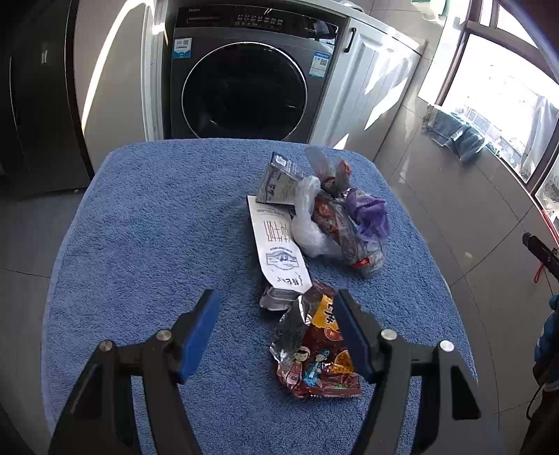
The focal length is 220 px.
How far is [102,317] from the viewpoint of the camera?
0.510 ft

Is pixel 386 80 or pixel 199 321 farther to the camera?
pixel 386 80

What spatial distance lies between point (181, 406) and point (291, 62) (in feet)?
2.818

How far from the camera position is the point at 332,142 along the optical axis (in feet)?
3.115

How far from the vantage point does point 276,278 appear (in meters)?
0.192

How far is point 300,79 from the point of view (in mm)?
636

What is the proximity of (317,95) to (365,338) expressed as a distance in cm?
89.8

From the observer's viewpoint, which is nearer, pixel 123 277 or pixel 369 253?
pixel 123 277

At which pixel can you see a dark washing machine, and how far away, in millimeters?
(241,83), 627 millimeters

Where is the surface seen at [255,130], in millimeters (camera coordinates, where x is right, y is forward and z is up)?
(-86, 795, 425)

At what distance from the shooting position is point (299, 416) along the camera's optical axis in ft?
0.467

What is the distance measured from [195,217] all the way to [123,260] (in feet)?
0.353

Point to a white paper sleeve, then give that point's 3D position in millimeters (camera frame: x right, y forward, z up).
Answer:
(276, 245), at (0, 219, -10)

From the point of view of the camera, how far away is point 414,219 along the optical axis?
808 mm

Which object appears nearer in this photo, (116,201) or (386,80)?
(116,201)

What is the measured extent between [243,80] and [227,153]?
1.582 ft

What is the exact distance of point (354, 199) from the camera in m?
0.231

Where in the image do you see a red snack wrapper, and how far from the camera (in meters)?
[318, 354], 0.162 meters

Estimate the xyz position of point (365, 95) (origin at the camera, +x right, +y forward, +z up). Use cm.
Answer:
(39.7, 74.7, 62.8)

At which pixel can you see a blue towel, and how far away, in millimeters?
(157, 227), 239 millimeters

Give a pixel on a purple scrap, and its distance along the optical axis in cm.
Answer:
(370,216), 23.0 cm

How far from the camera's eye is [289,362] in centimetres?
15.7

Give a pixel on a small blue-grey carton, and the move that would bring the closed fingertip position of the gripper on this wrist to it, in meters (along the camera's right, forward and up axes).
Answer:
(276,181), offset (0.000, 0.108, 0.096)
